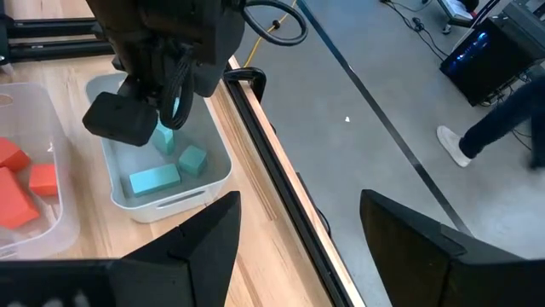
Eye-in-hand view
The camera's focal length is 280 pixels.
The long red block near (14,158): left or right of the hand?
A. right B. left
B. left
The red-orange cube near (43,184) right of the gripper?
A. No B. Yes
A. No
How far laterally do the gripper fingers have to travel to be aligned with the blue block near (163,137)?
A. 16.7 cm right B. 16.7 cm left
B. 16.7 cm left
Could you estimate how far the cyan block near (156,179) is from the fingertips of the gripper?
A. 32.1 cm B. 72.6 cm C. 48.3 cm D. 109.2 cm
A. 32.1 cm
